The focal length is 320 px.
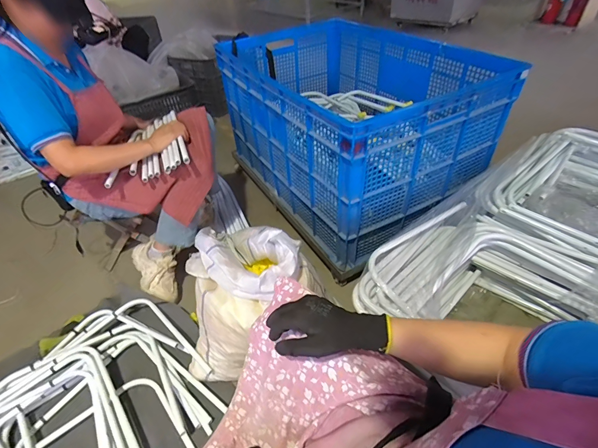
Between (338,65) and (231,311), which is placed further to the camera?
(338,65)

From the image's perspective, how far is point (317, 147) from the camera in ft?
3.236

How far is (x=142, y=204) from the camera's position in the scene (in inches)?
41.54

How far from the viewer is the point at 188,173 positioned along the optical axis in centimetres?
101.1

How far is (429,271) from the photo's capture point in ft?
2.687

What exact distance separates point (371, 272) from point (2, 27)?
1130mm

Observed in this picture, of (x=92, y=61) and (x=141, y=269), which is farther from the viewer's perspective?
(x=92, y=61)

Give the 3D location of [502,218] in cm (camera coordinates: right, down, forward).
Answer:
(60.9, -1.5, 99.1)

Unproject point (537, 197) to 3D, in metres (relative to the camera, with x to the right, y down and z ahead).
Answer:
(0.687, -0.075, 0.957)

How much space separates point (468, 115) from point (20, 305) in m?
1.713

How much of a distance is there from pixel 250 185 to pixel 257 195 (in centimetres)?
9.7

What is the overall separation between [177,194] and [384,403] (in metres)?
0.853

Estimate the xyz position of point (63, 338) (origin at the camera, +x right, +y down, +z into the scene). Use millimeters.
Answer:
(-813, 396, 1071)

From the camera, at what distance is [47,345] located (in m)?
1.043

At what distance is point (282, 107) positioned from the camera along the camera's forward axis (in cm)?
108.1

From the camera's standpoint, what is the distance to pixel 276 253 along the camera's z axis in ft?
2.831

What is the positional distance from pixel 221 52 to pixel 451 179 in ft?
3.582

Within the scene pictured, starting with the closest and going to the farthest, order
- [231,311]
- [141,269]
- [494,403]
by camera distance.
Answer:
[494,403]
[231,311]
[141,269]

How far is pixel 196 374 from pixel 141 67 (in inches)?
64.45

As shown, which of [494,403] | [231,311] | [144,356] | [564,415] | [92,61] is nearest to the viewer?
[564,415]

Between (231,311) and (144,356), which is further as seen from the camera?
(144,356)

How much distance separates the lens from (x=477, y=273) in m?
0.969

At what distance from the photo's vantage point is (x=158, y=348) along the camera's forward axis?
3.282 ft
